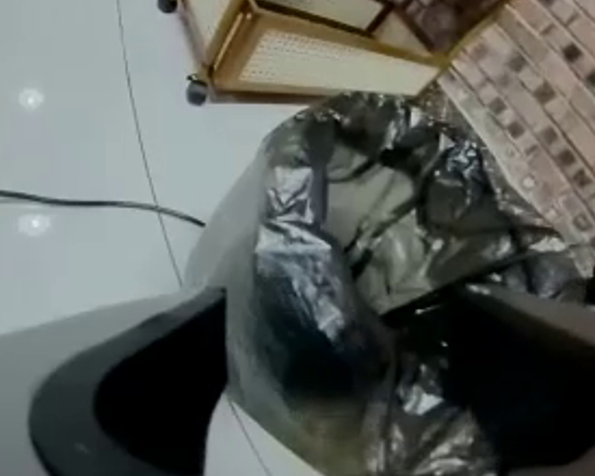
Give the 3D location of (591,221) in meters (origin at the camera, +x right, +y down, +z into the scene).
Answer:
(0.713, 0.010, 0.638)

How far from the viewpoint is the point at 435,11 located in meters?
0.748

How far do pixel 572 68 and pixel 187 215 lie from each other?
34.58 inches

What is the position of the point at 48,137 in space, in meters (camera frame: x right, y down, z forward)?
(-0.312, -0.103, 0.348)

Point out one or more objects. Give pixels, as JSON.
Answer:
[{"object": "white bin wall", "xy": [381, 375]}]

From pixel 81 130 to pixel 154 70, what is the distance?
17.2cm

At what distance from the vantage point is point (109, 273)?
34.4 cm

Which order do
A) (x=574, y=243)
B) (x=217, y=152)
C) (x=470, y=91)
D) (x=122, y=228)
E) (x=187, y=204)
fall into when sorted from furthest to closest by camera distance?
(x=470, y=91) > (x=574, y=243) > (x=217, y=152) > (x=187, y=204) > (x=122, y=228)

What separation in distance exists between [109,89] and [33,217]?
216mm

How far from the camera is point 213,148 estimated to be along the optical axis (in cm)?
47.4

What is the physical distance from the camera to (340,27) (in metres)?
0.808

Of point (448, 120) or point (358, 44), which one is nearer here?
point (358, 44)

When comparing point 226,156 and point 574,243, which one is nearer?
point 226,156

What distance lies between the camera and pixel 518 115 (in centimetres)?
69.1

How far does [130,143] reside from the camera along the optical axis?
0.406m

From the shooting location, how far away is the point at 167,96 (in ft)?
1.522

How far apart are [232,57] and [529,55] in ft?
2.419

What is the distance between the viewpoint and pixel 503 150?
75.5cm
